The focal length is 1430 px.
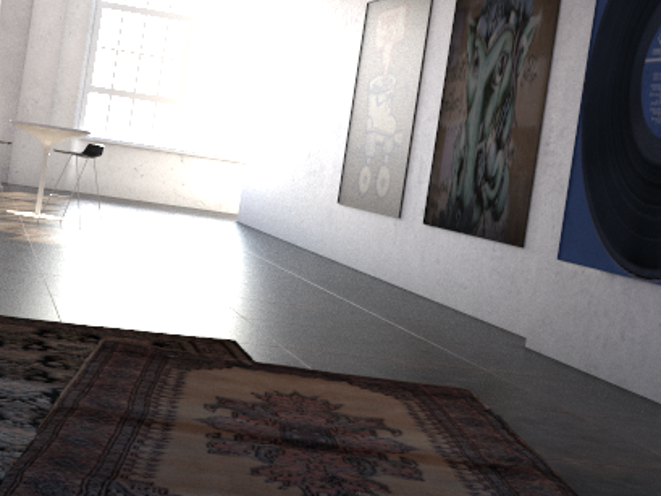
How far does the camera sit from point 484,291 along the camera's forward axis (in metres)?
10.4

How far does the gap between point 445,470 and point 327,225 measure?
10.8 m

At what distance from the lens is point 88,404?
4.69m

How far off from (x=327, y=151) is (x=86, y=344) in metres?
9.65

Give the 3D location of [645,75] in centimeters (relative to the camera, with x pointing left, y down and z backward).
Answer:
(-172, -95, -778)

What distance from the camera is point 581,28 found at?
28.7 ft

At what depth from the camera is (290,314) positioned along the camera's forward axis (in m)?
8.84

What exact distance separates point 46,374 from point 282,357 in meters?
1.70

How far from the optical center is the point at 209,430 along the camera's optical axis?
460 cm

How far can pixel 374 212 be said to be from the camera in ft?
44.4

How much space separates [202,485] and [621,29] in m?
5.12

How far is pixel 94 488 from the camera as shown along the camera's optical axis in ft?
11.9

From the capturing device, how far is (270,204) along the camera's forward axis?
18210 millimetres

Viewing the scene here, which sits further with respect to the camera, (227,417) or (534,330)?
(534,330)

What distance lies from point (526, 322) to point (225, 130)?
13777 millimetres

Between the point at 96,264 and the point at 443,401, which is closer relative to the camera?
the point at 443,401

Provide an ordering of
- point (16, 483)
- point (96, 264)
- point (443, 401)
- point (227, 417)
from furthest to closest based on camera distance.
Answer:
point (96, 264) > point (443, 401) > point (227, 417) > point (16, 483)

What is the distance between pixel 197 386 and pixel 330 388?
2.21ft

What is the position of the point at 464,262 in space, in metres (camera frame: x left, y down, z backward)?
(-1.02, 0.11, -10.91)

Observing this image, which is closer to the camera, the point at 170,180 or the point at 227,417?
the point at 227,417

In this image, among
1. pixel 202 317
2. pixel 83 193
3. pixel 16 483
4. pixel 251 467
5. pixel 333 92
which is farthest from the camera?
pixel 83 193

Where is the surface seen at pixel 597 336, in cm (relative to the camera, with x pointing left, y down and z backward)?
(-149, 49, -800)

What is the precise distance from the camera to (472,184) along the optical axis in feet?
35.9
